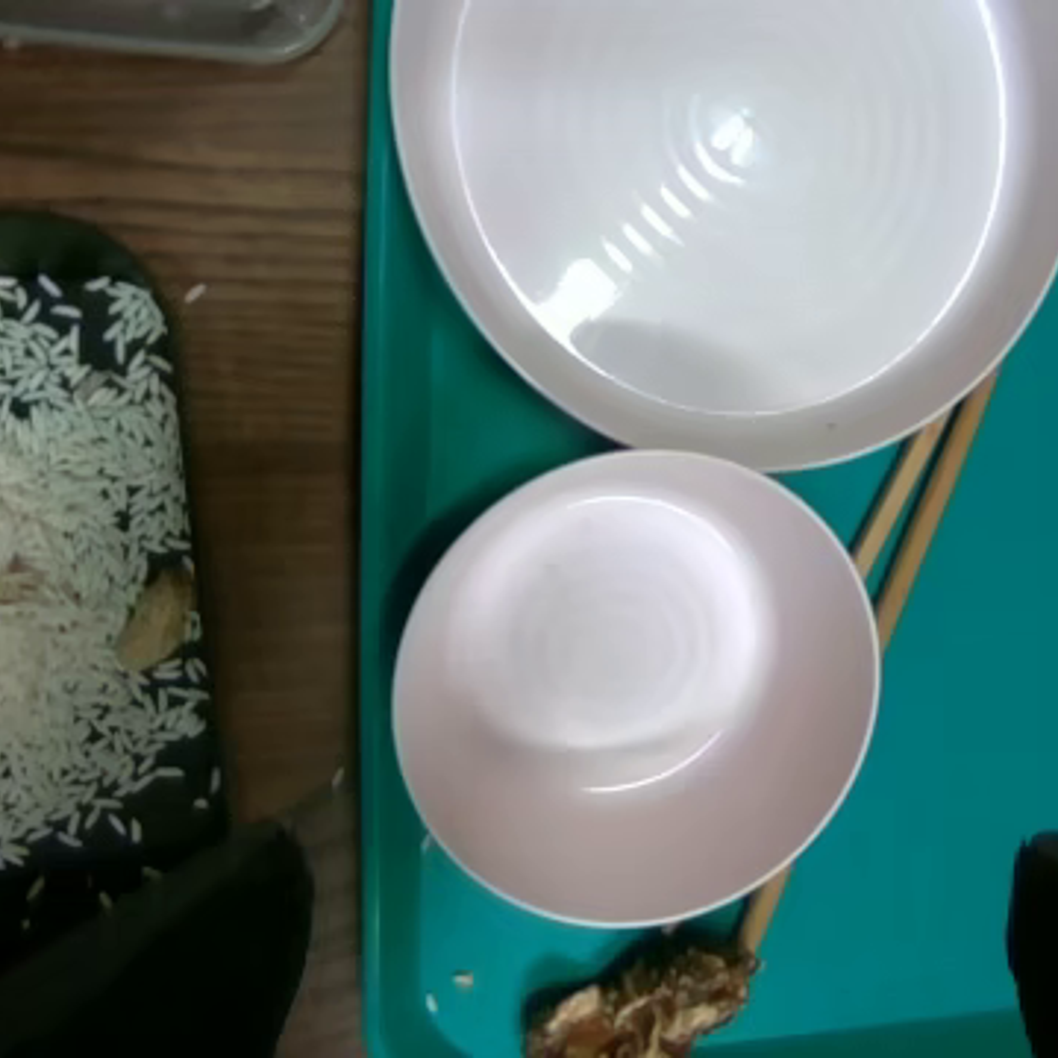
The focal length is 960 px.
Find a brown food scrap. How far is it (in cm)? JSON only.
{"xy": [154, 627], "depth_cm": 24.2}
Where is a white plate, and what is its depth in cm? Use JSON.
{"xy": [742, 189], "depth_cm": 25.8}
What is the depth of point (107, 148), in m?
0.227
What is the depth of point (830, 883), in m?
0.306
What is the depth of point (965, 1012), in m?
0.327
